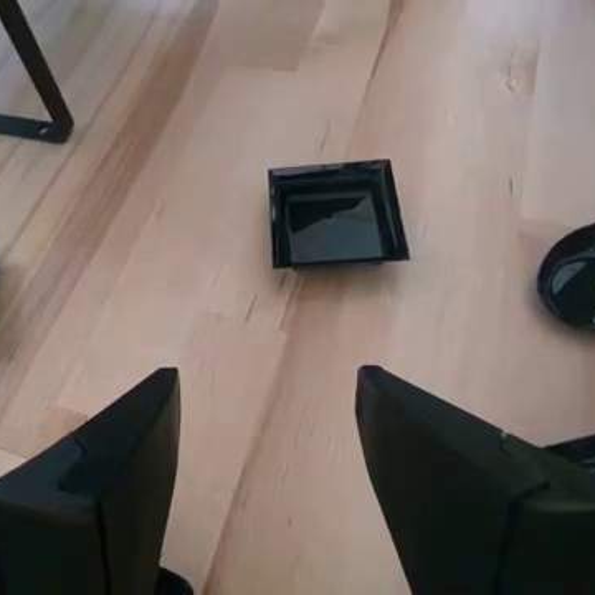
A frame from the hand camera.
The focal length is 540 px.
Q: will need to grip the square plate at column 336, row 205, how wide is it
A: 2.5 in
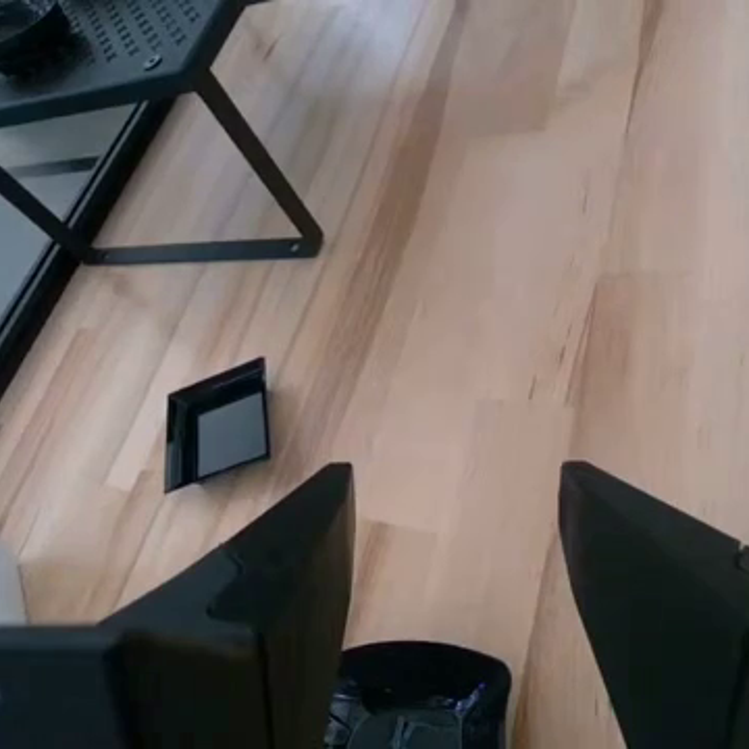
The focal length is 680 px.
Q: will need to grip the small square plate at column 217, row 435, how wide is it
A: 2.2 in
